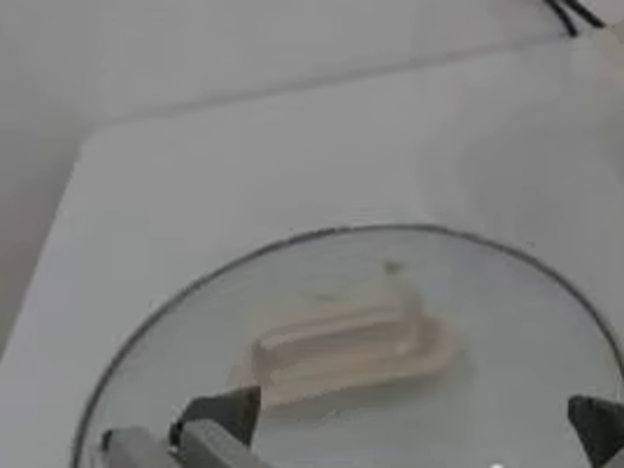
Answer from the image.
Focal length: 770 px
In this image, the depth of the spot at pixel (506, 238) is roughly 0.46m.
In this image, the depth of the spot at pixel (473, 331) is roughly 0.40m.
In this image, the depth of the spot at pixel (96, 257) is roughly 0.52m.
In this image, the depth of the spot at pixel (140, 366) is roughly 0.42m.
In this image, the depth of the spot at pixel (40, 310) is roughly 0.48m.
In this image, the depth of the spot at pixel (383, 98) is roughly 0.63m.
